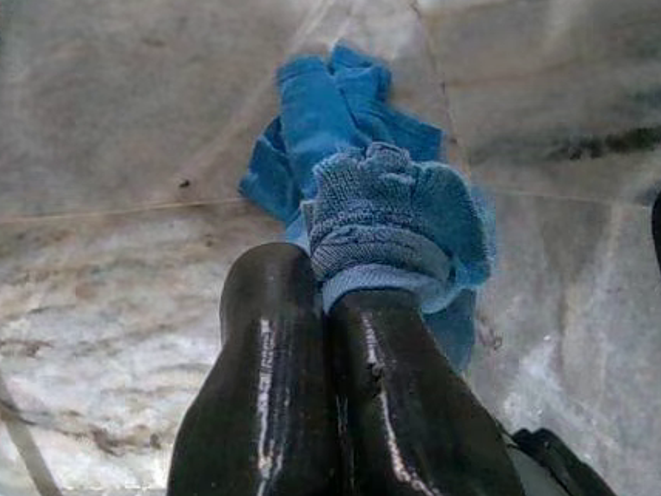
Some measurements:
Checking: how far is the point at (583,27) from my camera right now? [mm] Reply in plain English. The point at (583,27) is at a depth of 617 millimetres.
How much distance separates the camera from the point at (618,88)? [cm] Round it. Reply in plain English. From the viewpoint of this photo, the point at (618,88) is 62 centimetres away.
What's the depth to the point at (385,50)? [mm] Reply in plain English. The point at (385,50) lies at roughly 628 millimetres from the camera.
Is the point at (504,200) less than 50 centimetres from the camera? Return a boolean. False
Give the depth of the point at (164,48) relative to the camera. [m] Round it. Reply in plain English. The range from the camera to the point at (164,48) is 0.65 metres.
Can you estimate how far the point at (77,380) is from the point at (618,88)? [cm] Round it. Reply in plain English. Between the point at (618,88) and the point at (77,380), the distance is 64 centimetres.
